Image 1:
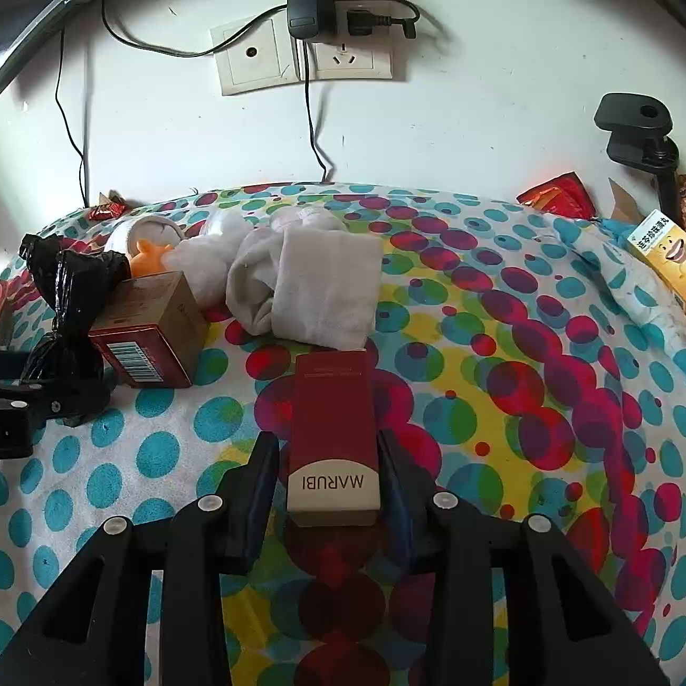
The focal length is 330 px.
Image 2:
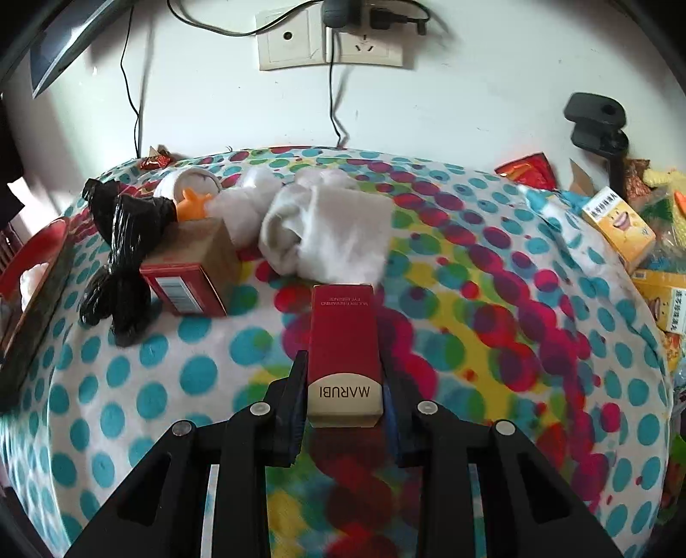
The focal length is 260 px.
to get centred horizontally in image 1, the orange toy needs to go right.
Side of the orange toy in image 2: left.
